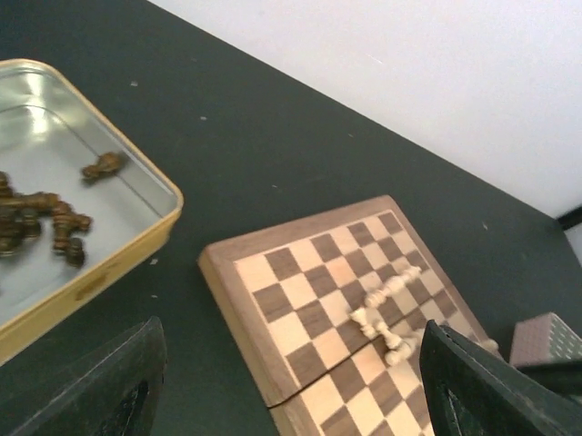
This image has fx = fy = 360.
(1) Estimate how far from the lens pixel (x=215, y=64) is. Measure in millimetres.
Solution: 512mm
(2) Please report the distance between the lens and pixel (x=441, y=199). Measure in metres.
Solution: 0.611m
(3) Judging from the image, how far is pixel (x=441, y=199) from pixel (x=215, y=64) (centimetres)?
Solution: 42.4cm
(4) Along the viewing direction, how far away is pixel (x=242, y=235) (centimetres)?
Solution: 34.2cm
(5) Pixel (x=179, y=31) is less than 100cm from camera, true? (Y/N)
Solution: Y
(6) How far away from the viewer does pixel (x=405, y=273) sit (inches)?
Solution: 16.0in
